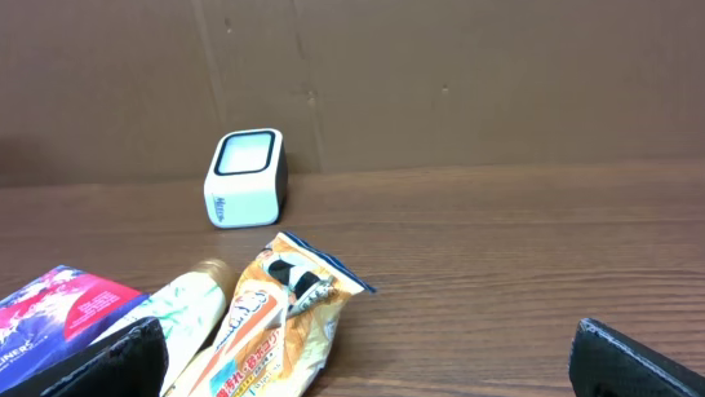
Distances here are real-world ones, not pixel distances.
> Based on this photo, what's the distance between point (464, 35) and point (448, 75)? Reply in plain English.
The straight-line distance between point (464, 35) and point (448, 75) is 5.5 cm.
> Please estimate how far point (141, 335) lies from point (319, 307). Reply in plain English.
In the real scene, point (141, 335) and point (319, 307) are separated by 20.8 cm, point to point.
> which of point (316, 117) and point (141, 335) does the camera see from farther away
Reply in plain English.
Of point (316, 117) and point (141, 335), the more distant from the viewpoint is point (316, 117).
